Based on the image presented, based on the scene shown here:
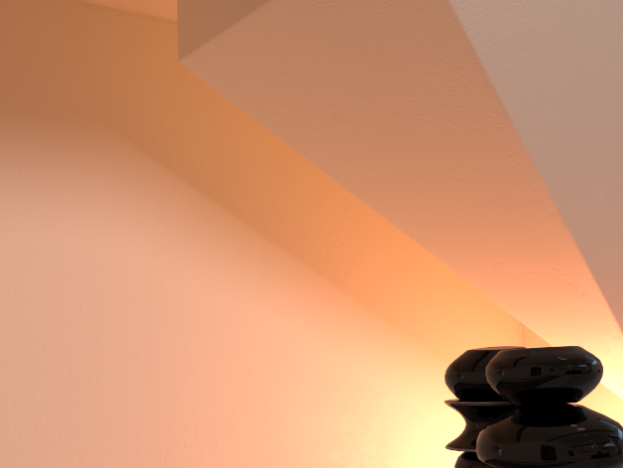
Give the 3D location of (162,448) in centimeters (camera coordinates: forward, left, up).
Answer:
(245, 42, -60)

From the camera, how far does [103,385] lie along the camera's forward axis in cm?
237

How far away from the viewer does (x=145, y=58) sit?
2625mm

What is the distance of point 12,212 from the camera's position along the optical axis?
7.56ft

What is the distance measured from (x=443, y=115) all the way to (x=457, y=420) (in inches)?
61.8

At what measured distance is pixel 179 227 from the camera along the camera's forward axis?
2582mm

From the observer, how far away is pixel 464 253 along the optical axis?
7.60 feet

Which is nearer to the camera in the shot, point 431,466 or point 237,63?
point 237,63

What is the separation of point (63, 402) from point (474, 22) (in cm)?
145

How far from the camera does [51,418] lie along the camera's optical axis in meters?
2.28

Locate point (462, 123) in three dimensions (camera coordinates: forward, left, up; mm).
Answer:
(1828, -312, 229)

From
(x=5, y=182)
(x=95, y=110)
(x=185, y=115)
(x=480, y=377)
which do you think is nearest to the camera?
(x=480, y=377)

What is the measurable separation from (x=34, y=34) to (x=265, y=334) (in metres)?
1.11

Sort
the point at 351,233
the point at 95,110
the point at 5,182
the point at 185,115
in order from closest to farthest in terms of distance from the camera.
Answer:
the point at 5,182
the point at 95,110
the point at 185,115
the point at 351,233

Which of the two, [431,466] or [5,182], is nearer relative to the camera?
[5,182]

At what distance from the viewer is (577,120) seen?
185 cm

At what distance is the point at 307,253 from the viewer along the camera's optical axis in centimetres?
284

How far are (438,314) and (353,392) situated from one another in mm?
470

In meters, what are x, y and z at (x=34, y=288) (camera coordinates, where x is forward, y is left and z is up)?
(2.30, 0.73, -0.14)

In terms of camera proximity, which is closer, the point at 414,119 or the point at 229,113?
the point at 414,119

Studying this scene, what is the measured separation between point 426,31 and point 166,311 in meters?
1.24

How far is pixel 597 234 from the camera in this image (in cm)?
209

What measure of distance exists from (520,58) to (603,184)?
18.4 inches
